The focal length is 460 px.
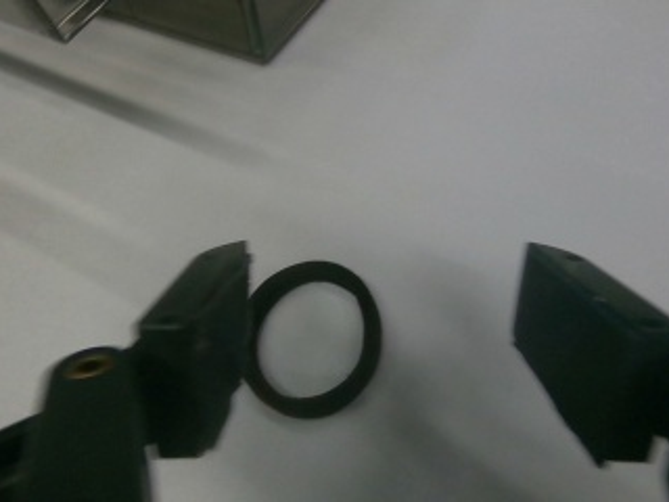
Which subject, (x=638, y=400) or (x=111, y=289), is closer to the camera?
(x=638, y=400)

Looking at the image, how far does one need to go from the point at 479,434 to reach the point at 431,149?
110mm

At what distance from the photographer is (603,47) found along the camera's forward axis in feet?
0.70

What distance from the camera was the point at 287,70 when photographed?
0.708 ft

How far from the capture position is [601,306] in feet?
0.24

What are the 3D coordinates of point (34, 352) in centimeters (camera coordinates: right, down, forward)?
(-10.0, 3.4, 15.1)

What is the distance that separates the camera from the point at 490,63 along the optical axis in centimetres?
21.2

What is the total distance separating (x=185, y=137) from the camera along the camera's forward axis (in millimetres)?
197

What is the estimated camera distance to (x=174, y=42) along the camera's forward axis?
231 mm

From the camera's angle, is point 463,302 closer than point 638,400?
No

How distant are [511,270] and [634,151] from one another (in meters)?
0.08

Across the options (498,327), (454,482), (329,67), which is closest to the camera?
(454,482)

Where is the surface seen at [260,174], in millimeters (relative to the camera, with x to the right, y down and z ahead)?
(-30, -31, 185)

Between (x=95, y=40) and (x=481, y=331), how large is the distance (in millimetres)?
235

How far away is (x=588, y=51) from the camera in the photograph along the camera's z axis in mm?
213

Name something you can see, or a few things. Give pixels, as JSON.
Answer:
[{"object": "ring", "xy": [368, 339]}]

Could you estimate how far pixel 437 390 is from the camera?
5.49 inches

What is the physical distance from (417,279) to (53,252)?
135 mm
